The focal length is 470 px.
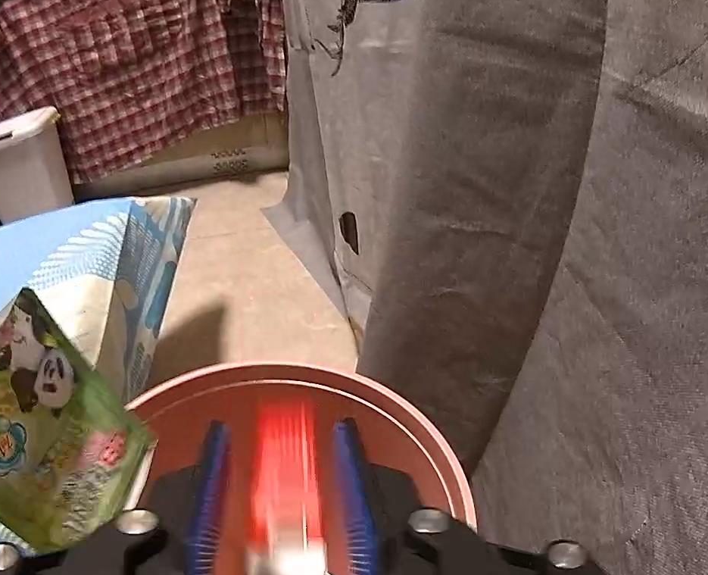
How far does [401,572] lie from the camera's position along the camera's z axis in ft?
0.223

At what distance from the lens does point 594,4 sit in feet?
0.570

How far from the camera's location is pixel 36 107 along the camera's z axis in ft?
3.105

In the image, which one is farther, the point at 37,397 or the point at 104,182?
the point at 104,182

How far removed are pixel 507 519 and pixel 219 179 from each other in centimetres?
123.2

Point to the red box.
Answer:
[287,493]

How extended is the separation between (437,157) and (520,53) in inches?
3.29

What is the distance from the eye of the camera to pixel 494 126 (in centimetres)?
24.1

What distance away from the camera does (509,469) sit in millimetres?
298

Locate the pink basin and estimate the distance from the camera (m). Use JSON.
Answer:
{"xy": [421, 448], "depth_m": 0.286}

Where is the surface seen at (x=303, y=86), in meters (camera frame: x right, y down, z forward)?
(-0.089, -0.400, 0.863)

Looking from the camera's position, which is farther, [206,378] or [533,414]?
[206,378]

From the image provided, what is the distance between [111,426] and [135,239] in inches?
11.99

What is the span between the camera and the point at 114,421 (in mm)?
210

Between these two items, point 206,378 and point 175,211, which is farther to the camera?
point 175,211

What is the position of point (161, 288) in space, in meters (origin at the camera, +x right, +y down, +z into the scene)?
(-0.218, -0.001, 0.500)

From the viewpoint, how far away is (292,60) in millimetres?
924

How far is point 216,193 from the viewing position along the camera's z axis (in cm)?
123.7

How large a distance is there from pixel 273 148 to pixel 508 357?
1.142 metres
